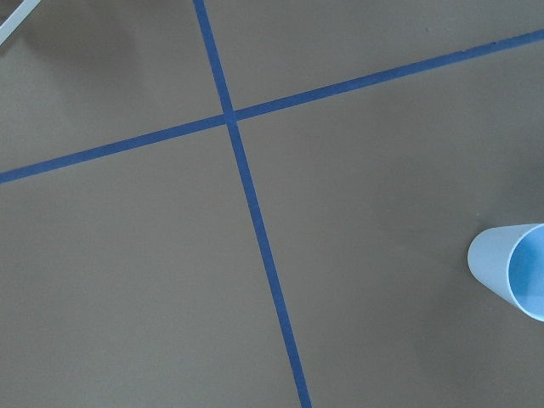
Q1. Range to pixel (362,77)?
A1. The camera is separated from pixel (362,77) by 15.0 inches.

Q2. What distance is pixel (126,150) from the camera at?
A2. Seen from the camera, pixel (126,150) lies at a depth of 15.0 inches.

Q3. depth from camera for pixel (294,22)
A3. From the lens, pixel (294,22) is about 14.9 inches away.

Q4. Can you tell how far pixel (59,336) is from the camera?
A4. The distance from the camera to pixel (59,336) is 15.2 inches.

Q5. How far off is pixel (146,78) from whoever took this picture?
A5. The camera sees pixel (146,78) at a depth of 15.0 inches.

Q6. the depth at pixel (379,86)?
A6. Looking through the camera, pixel (379,86) is about 15.0 inches away.

Q7. Range to pixel (2,108)?
A7. The range from the camera to pixel (2,108) is 15.0 inches.

